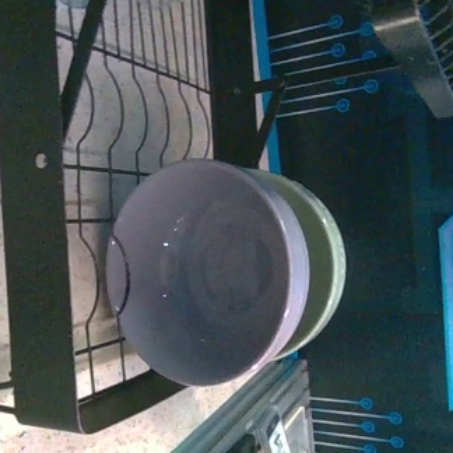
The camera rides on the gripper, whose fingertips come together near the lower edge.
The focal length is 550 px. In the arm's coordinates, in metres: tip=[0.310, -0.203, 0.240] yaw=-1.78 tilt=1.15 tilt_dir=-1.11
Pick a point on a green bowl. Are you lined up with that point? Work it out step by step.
Green bowl: pixel (325, 245)
Going straight down, the gripper lands: left of the image
Offset right in the image ~ 0.304 m
Offset up in the image ~ 0.077 m
Image right, in the arm's axes = (cos(yaw), sin(yaw)) = (cos(-1.78), sin(-1.78)) = (-0.208, -0.978)
Image up, in the arm's axes = (-sin(yaw), cos(yaw)) = (0.978, -0.208)
Move = offset right * image right + offset up * image up = 0.304 * (-0.208, -0.978) + 0.077 * (0.978, -0.208) = (0.012, -0.313) m
New position = tip + move = (0.310, -0.203) + (0.012, -0.313) = (0.322, -0.516) m
Length of the move = sqrt(0.012**2 + (-0.313)**2) = 0.313 m
Lined up (within 0.02 m)? 0.313 >= 0.02, so no
